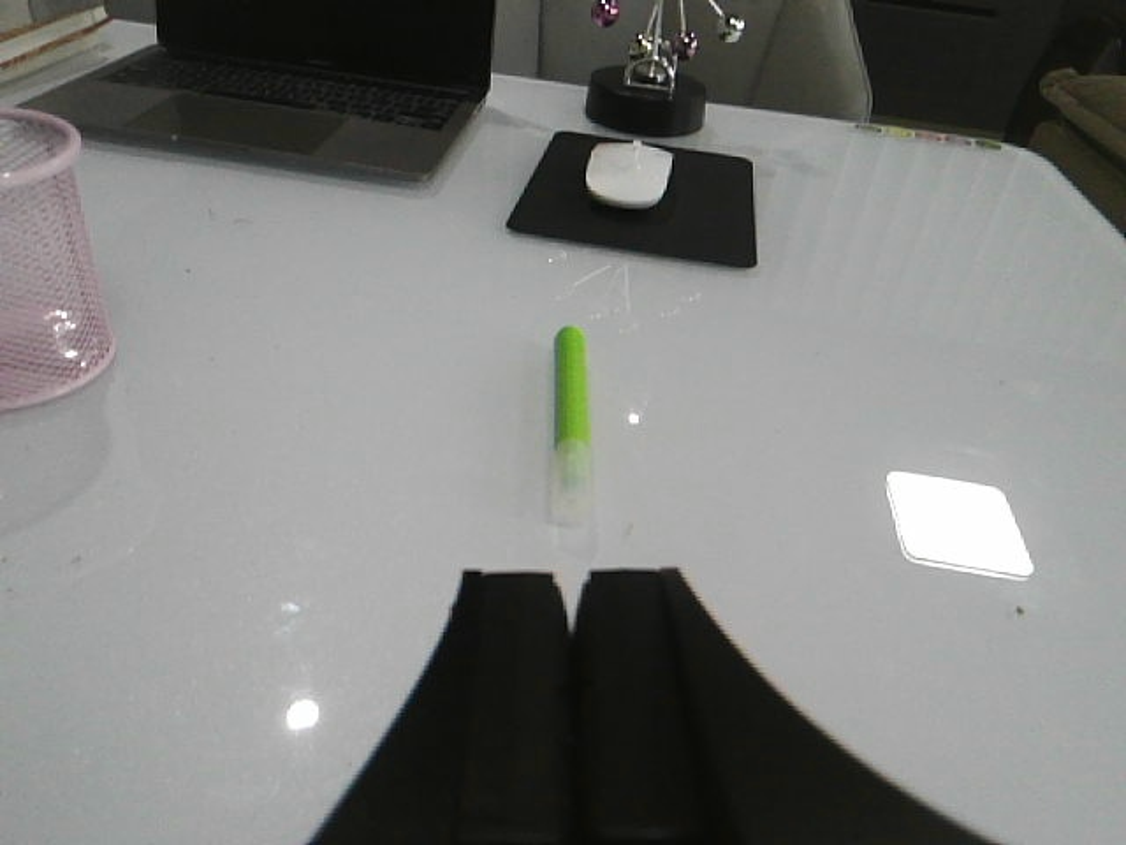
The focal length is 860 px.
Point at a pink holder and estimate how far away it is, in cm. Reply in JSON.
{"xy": [44, 256], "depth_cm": 35.1}
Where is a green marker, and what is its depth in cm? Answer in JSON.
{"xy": [572, 421], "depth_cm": 38.2}
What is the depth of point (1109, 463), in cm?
42.0
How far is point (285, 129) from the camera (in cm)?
64.4
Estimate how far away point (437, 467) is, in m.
0.367
